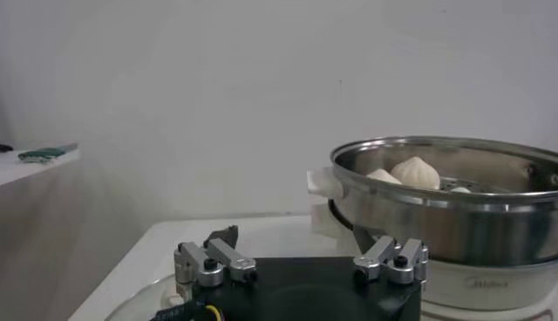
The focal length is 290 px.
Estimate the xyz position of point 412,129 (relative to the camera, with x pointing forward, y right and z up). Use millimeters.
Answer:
(682, 313, 80)

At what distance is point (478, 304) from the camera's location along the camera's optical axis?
0.28m

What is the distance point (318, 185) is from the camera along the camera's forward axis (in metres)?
0.37

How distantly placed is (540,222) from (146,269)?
58.1 centimetres

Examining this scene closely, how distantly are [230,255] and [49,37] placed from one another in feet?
2.40

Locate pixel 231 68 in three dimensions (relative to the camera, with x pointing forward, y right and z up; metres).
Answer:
(0.639, -0.112, 0.211)

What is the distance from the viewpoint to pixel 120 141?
0.68 meters

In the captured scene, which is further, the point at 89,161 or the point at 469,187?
the point at 89,161

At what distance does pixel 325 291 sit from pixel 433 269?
189 mm

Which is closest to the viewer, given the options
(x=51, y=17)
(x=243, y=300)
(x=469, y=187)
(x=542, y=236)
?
(x=243, y=300)

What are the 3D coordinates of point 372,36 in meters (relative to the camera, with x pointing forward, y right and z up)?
(0.625, 0.200, 0.278)

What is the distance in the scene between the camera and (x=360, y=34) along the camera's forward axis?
62.4 centimetres

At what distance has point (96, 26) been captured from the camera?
2.012 feet

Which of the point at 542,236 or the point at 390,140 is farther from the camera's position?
the point at 390,140

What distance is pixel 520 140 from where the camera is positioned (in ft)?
2.28

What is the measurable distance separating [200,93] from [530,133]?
79.7 centimetres

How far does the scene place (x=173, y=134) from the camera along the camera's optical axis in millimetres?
678

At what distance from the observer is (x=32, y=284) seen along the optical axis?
0.78 meters

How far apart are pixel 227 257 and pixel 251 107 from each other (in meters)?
0.53

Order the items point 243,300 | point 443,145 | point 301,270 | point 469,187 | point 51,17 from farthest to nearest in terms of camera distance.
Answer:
point 51,17 → point 443,145 → point 469,187 → point 301,270 → point 243,300

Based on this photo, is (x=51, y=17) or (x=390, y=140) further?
(x=51, y=17)

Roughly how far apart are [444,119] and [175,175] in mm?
663

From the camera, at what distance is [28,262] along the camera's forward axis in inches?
30.06
